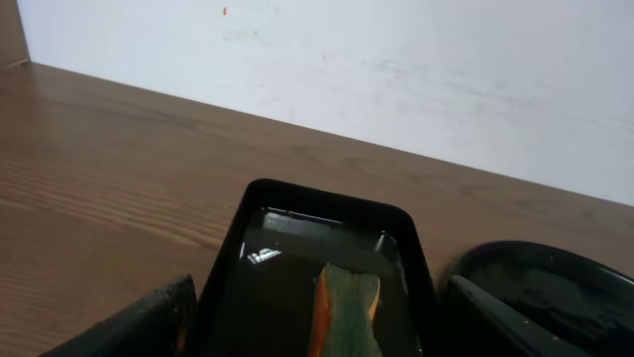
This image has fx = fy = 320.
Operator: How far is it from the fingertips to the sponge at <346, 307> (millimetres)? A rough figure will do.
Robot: 171
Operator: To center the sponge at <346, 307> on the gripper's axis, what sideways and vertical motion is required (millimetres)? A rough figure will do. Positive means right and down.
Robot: [22, 129]
